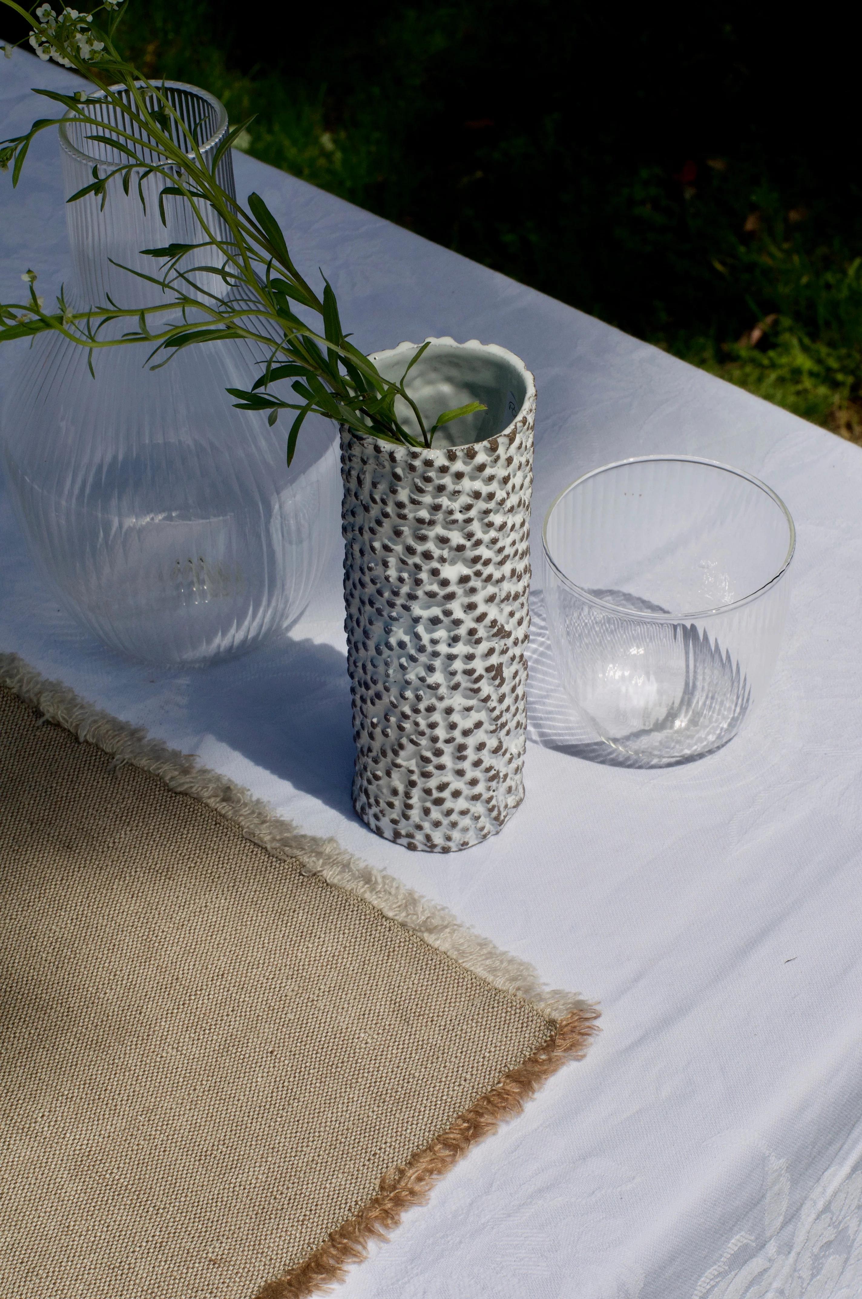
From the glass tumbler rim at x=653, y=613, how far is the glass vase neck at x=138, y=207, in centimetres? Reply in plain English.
The Euclidean distance from the glass tumbler rim at x=653, y=613 to the glass vase neck at x=138, y=207 measures 22.7 centimetres.
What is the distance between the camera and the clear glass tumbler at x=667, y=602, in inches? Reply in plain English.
The camera sees the clear glass tumbler at x=667, y=602 at a depth of 33.1 inches.
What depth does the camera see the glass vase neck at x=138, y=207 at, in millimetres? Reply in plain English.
The glass vase neck at x=138, y=207 has a depth from the camera of 710 millimetres.
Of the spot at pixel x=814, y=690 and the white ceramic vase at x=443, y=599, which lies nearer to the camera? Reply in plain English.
Between the spot at pixel x=814, y=690 and the white ceramic vase at x=443, y=599, the one that comes first in depth is the white ceramic vase at x=443, y=599.
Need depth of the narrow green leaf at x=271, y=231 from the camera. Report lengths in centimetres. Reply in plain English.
The z-distance from the camera to the narrow green leaf at x=271, y=231 is 63.7 centimetres.
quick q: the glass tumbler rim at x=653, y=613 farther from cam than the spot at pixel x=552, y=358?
No.
